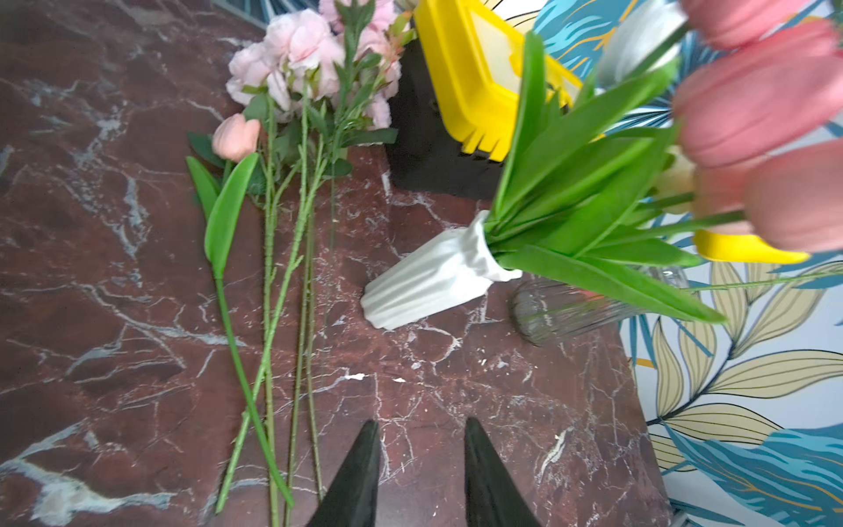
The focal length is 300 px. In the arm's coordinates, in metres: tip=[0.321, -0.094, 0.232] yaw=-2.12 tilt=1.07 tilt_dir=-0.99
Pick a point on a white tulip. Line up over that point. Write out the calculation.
White tulip: pixel (657, 19)
Spot straight below the gripper: (264, 421)
Gap right in the image ≈ 0.083 m
Gap up in the image ≈ 0.175 m
Image right, in the arm's axes = (cos(yaw), sin(yaw)) = (cos(-2.12), sin(-2.12)) = (-0.522, -0.853)
Image up, in the arm's axes = (-sin(yaw), cos(yaw)) = (0.853, -0.522)
Move = gap right × image right + gap up × image up = 0.083 × (-0.522, -0.853) + 0.175 × (0.853, -0.522) = (0.106, -0.162) m
New position = tip + move = (0.321, -0.094) + (0.106, -0.162) = (0.427, -0.256) m
Distance to move = √(0.106² + (-0.162)²) = 0.194 m
Lined up before the move (within 0.02 m)? 0.194 ≥ 0.02, so no
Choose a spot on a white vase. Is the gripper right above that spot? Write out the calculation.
White vase: pixel (449, 271)
Spot straight below the gripper: (264, 421)
Gap right in the image ≈ 0.080 m
Gap up in the image ≈ 0.098 m
Image right, in the arm's axes = (cos(yaw), sin(yaw)) = (cos(-2.12), sin(-2.12)) = (-0.522, -0.853)
Image up, in the arm's axes = (-sin(yaw), cos(yaw)) = (0.853, -0.522)
Move = gap right × image right + gap up × image up = 0.080 × (-0.522, -0.853) + 0.098 × (0.853, -0.522) = (0.042, -0.119) m
New position = tip + move = (0.321, -0.094) + (0.042, -0.119) = (0.363, -0.213) m
Distance to move = √(0.042² + (-0.119)²) = 0.126 m
Lined up (within 0.02 m)? 0.126 ≥ 0.02, so no
